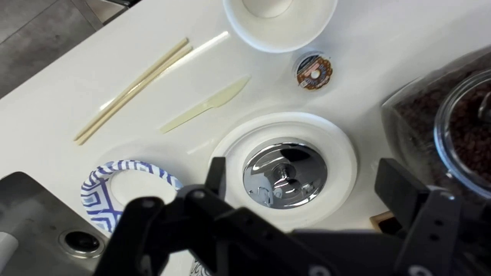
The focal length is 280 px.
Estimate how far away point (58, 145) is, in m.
0.406
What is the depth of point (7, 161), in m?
0.421
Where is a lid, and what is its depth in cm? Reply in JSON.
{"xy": [285, 171], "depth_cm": 43.6}
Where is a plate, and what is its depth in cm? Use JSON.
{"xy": [106, 196], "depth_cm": 43.2}
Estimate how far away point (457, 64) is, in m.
0.305
